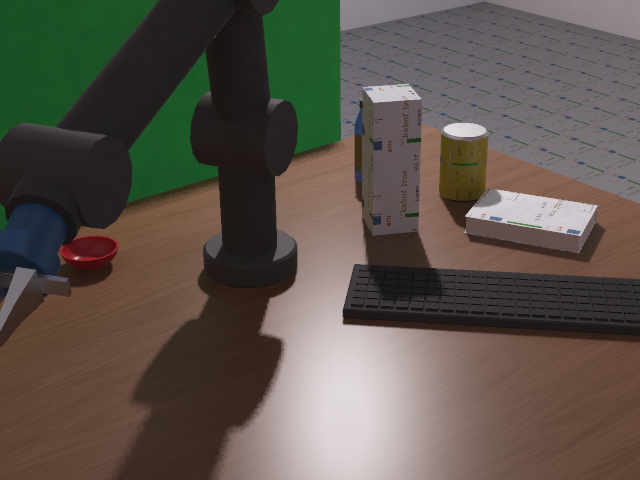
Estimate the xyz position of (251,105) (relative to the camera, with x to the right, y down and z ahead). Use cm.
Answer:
(-8.7, -17.0, 134.3)

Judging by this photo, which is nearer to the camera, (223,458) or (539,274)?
(223,458)

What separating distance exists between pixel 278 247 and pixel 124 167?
366 millimetres

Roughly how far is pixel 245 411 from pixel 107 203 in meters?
0.274

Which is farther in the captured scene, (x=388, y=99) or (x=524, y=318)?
(x=388, y=99)

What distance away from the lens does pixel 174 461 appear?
3.588ft

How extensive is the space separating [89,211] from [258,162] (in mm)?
312

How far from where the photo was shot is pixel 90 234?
1.592 metres

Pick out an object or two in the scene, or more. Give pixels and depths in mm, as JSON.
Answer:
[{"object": "keyboard", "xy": [494, 299], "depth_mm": 1359}, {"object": "bowl", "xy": [89, 252], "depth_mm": 1523}]

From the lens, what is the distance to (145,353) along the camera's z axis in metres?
1.285

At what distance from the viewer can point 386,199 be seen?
1552mm

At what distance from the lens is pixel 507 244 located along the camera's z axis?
1.542 meters

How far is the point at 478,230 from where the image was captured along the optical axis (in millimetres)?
1568

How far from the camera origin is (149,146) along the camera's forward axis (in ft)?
6.444

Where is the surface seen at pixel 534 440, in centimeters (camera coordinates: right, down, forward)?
(22.6, 21.1, 111.7)

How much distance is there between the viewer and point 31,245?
3.350ft

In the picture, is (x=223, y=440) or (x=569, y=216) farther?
(x=569, y=216)

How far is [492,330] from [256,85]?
1.399 feet
